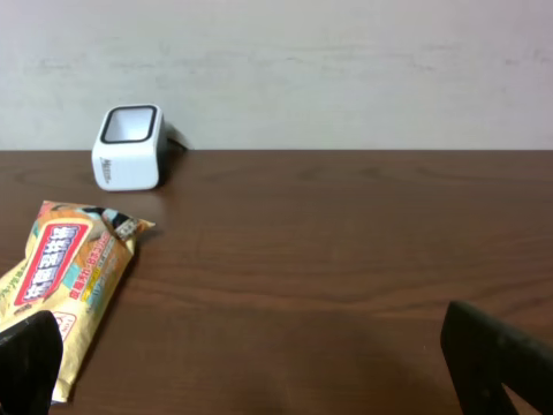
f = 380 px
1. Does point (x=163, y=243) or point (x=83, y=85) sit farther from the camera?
Point (x=83, y=85).
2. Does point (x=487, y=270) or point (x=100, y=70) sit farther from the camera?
Point (x=100, y=70).
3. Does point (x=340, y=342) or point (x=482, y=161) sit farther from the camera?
Point (x=482, y=161).
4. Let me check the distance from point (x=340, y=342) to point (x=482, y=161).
40.1 cm.
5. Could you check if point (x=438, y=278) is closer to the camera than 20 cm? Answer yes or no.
No.
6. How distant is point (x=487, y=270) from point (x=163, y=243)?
32.2 cm.
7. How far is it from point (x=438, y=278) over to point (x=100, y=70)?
54.5 cm.
